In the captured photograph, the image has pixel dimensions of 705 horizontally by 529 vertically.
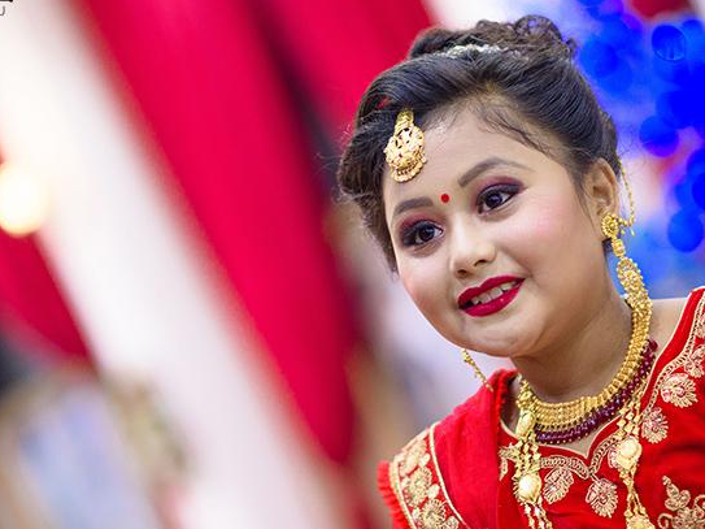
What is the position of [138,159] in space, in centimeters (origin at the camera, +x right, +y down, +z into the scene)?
(-95, -46, 608)

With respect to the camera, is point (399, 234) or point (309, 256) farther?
point (309, 256)

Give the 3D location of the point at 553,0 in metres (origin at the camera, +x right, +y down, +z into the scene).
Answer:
(0.56, -0.73, 3.77)

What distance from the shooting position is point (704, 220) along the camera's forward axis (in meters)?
3.36

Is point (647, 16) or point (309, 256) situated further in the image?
point (309, 256)

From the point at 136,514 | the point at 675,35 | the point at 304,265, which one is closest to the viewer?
the point at 675,35

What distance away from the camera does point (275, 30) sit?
18.8 feet

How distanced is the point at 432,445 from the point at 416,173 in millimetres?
330

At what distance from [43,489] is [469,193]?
6.07 m

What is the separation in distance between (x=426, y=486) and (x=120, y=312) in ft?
15.1

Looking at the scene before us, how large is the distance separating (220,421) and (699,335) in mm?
4663

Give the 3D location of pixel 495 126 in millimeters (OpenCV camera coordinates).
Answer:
(125, -121, 1189)

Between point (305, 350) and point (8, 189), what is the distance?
1517mm

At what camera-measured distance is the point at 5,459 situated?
23.0 feet

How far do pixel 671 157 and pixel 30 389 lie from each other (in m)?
4.23

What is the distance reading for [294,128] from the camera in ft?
18.5

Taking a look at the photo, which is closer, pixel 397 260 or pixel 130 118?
pixel 397 260

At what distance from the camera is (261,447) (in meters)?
5.81

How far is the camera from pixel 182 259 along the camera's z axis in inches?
236

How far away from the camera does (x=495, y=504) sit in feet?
4.18

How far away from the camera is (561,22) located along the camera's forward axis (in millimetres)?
3424

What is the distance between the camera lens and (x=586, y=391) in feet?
4.09

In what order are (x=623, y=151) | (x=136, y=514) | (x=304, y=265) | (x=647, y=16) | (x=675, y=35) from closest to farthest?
1. (x=623, y=151)
2. (x=675, y=35)
3. (x=647, y=16)
4. (x=304, y=265)
5. (x=136, y=514)
